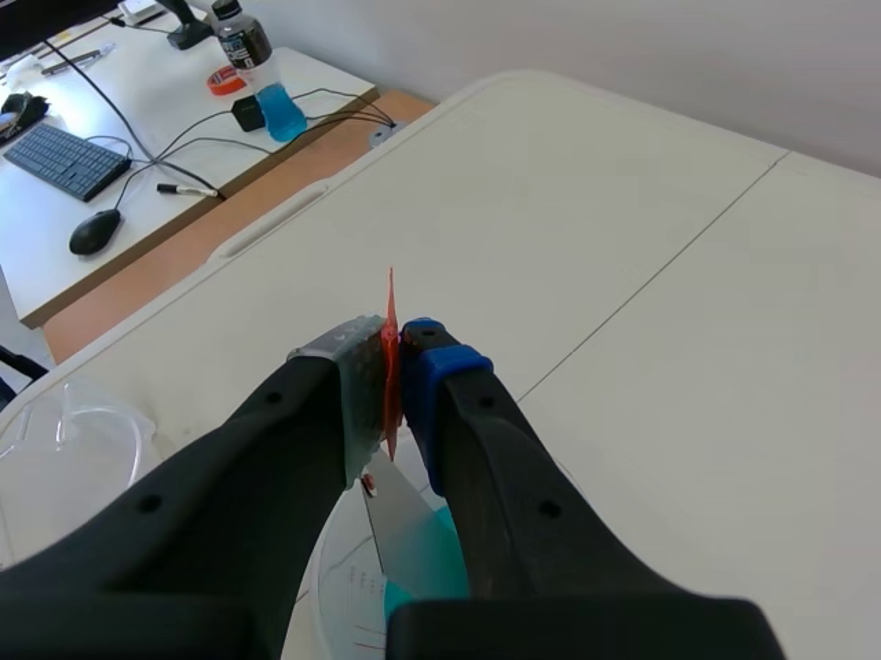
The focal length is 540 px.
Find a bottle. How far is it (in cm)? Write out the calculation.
Position in the image: (240, 30)
Edges: (241, 76), (273, 60)
Size in pixels = √((273 − 241)² + (76 − 60)²) = 36 px
Real size ≈ 5.7 cm
Depth = focal length × real size ÷ size in pixels = 540 × 5.7 ÷ 36 = 85.5 cm
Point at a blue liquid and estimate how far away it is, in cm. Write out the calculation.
Position in the image: (285, 120)
Edges: (266, 119), (295, 104)
Size in pixels = √((295 − 266)² + (119 − 104)²) = 33 px
Real size ≈ 5.7 cm
Depth = focal length × real size ÷ size in pixels = 540 × 5.7 ÷ 33 = 93.3 cm
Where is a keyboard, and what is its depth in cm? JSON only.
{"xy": [72, 164], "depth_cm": 104.5}
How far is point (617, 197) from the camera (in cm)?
36.7
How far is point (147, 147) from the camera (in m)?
1.04
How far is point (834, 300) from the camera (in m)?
0.28
